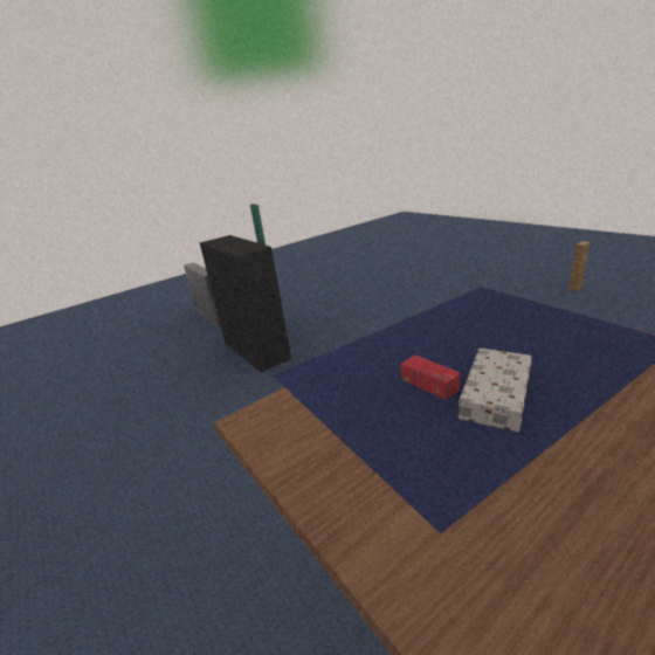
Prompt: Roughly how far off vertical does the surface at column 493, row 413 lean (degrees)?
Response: 1

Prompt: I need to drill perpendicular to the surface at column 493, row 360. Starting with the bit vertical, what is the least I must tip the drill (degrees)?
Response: 0

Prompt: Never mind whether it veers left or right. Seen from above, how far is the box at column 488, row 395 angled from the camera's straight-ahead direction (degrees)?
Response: 32

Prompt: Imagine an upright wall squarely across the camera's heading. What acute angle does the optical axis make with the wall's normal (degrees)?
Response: 26

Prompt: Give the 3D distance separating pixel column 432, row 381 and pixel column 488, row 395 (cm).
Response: 9.8

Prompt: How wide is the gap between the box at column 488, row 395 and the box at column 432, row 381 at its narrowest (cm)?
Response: 1.5

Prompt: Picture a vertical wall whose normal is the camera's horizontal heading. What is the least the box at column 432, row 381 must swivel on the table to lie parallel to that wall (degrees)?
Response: 49

